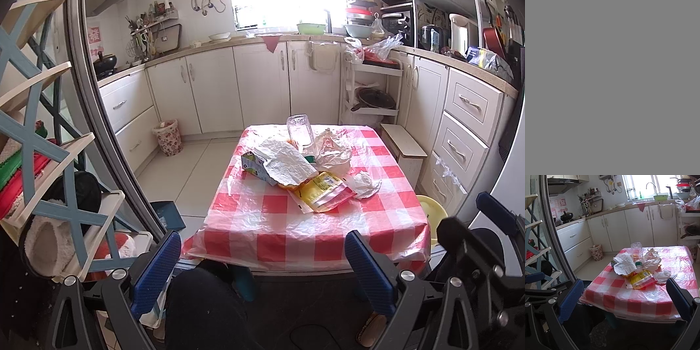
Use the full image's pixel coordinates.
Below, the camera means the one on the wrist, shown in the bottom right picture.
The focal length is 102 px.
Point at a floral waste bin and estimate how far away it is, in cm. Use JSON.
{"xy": [596, 252], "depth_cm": 168.3}
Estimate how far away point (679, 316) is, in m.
0.24
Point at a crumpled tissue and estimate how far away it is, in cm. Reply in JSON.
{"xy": [662, 275], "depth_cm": 41.3}
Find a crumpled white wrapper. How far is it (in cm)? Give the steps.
Location: (624, 264)
Endpoints: (614, 269), (632, 260)
Apparent span = √((632 − 614)² + (269 − 260)²) = 20 px
Physical span ≈ 9.9 cm
Depth = focal length × physical span ÷ apparent span = 102 × 9.9 ÷ 20 = 50.5 cm
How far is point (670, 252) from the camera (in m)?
0.62
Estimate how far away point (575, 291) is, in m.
0.09
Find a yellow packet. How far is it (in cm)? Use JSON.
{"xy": [642, 277], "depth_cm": 44.0}
